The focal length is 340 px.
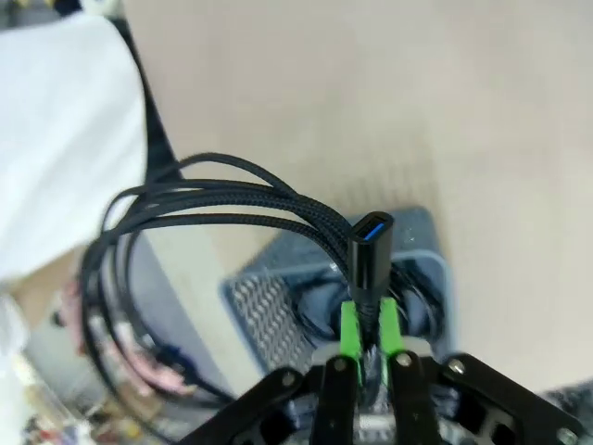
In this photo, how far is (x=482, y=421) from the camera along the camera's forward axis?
77 mm

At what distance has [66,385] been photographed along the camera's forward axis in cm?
229.4

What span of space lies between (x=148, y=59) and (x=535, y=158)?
48.3cm

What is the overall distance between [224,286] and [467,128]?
297 millimetres

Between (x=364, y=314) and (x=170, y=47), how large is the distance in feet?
1.303

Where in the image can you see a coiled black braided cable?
(223, 209)

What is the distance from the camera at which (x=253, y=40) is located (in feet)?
1.091

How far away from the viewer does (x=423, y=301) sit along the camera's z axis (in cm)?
37.3

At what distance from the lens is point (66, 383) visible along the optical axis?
230.3 centimetres

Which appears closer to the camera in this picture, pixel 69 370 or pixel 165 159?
pixel 165 159

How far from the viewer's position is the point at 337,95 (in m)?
0.334

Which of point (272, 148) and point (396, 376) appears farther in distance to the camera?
point (272, 148)

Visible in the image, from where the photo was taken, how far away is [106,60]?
0.348m

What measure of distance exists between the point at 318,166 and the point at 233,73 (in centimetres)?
14.7

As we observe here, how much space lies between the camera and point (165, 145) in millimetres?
436

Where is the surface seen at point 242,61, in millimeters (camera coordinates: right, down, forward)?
(-63, -189, 347)

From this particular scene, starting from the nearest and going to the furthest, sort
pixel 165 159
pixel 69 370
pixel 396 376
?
pixel 396 376
pixel 165 159
pixel 69 370

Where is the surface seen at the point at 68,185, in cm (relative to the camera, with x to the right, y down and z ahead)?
(-27.7, -5.1, 33.8)
